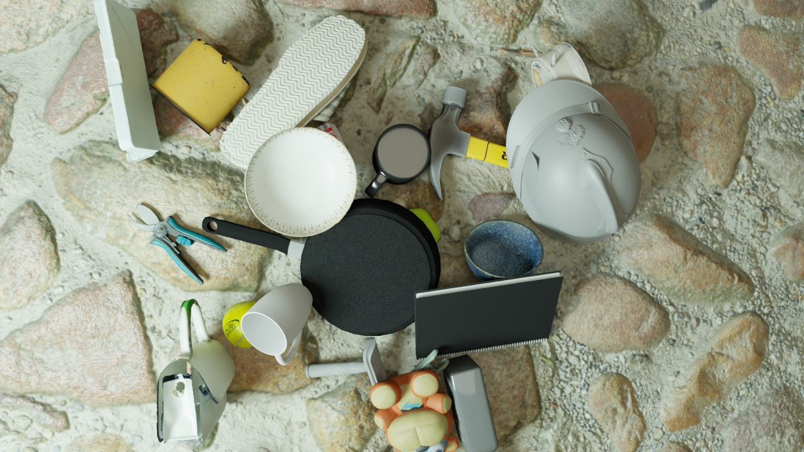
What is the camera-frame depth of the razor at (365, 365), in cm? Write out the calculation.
Edges: (306, 375), (377, 345)
True size parallel to the image plane ≈ 11.2 cm
Size in the image = sqrt((377 - 306)^2 + (375 - 345)^2) = 77 px
Focal length ≈ 580 px
Depth = focal length * true size / size in the image = 580 * 11.2 / 77 = 84.4 cm
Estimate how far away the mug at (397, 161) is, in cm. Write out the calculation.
Edges: (422, 131), (367, 195)
True size parallel to the image plane ≈ 12.2 cm
Size in the image = sqrt((422 - 367)^2 + (195 - 131)^2) = 84 px
Depth = focal length * true size / size in the image = 580 * 12.2 / 84 = 84.2 cm
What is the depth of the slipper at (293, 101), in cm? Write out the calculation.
Edges: (226, 160), (360, 26)
True size parallel to the image plane ≈ 26.9 cm
Size in the image = sqrt((360 - 226)^2 + (160 - 26)^2) = 190 px
Depth = focal length * true size / size in the image = 580 * 26.9 / 190 = 82.1 cm
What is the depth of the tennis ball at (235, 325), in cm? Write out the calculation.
Edges: (243, 301), (240, 347)
True size parallel to the image plane ≈ 6.6 cm
Size in the image = sqrt((243 - 240)^2 + (347 - 301)^2) = 46 px
Depth = focal length * true size / size in the image = 580 * 6.6 / 46 = 83.2 cm
